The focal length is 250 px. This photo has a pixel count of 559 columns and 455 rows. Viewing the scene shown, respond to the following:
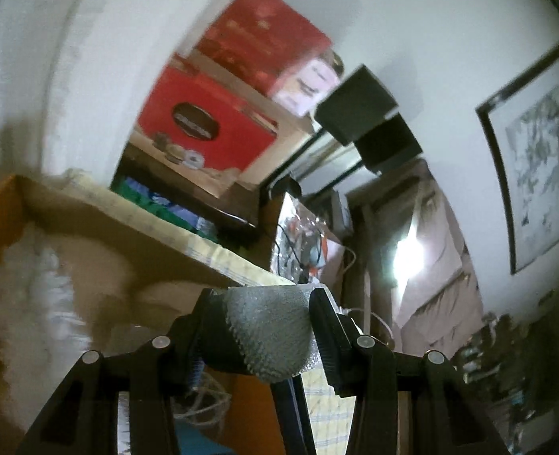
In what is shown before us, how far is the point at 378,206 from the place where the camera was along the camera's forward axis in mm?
1071

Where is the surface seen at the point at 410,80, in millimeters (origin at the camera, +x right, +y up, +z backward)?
(534, 585, -755)

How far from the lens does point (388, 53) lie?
69.5 cm

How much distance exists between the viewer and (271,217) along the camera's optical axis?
0.710 m

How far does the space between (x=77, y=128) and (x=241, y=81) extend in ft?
1.235

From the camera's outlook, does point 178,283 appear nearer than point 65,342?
No

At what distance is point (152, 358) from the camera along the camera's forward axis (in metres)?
0.062

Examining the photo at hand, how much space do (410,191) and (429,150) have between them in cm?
22.2

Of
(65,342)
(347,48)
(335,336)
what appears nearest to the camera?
(335,336)

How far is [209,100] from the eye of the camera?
0.427m

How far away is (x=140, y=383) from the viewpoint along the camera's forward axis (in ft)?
0.169

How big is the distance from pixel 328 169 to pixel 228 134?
0.696m

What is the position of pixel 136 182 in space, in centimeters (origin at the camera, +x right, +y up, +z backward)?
(-36.3, 11.9, -54.9)

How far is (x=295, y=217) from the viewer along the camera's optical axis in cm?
74.9

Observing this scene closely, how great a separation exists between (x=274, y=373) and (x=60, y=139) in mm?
279

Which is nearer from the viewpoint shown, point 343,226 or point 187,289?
point 187,289

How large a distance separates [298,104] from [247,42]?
21.6 centimetres

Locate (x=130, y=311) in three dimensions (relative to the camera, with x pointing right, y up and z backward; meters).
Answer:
(-0.147, -0.084, -0.203)

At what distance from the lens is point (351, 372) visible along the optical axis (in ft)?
0.222

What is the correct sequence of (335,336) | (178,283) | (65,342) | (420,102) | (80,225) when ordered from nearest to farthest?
(335,336), (65,342), (80,225), (178,283), (420,102)

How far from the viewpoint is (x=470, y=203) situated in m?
1.088

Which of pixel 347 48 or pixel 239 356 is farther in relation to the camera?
pixel 347 48

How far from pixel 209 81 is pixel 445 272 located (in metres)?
1.325
